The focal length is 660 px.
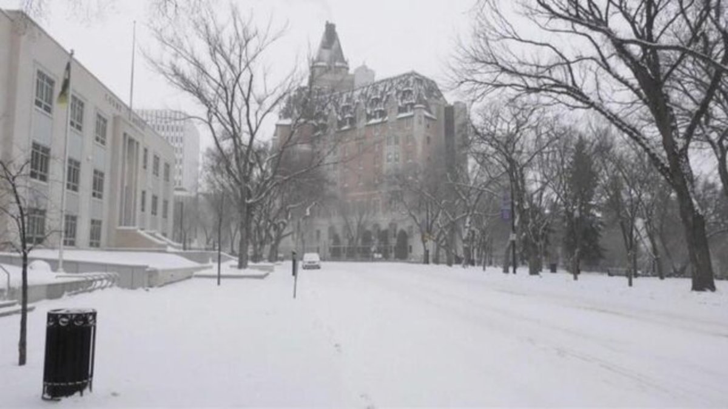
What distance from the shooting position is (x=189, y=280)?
29938 mm

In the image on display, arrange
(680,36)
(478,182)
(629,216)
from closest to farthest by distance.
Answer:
(680,36) → (629,216) → (478,182)

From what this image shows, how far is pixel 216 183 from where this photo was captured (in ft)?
209

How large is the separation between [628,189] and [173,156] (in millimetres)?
41914

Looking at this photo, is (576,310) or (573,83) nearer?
(576,310)

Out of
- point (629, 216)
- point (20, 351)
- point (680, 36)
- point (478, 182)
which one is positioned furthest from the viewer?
point (478, 182)

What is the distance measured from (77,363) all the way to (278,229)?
60.1 m

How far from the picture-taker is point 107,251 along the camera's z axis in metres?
38.0

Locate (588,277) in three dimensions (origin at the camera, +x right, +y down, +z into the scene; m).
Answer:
(11.83, 3.86, 34.78)

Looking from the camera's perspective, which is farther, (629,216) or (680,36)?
(629,216)

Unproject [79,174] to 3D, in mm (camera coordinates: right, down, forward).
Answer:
(-16639, -1772, 38594)

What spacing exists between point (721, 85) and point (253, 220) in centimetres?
4125

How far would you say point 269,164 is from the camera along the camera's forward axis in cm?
5169

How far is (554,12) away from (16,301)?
720 inches

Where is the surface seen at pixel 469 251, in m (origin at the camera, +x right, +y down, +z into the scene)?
(9.70, 4.30, 60.88)

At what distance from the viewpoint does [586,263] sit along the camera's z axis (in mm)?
64125

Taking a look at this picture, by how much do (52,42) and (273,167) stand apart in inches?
769

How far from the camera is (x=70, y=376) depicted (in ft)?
22.3

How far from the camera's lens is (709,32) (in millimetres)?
26078

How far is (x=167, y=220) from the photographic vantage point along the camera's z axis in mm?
64438

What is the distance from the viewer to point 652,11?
2625 centimetres

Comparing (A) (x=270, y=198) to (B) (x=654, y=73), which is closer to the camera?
(B) (x=654, y=73)

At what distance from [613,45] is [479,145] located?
82.1 feet
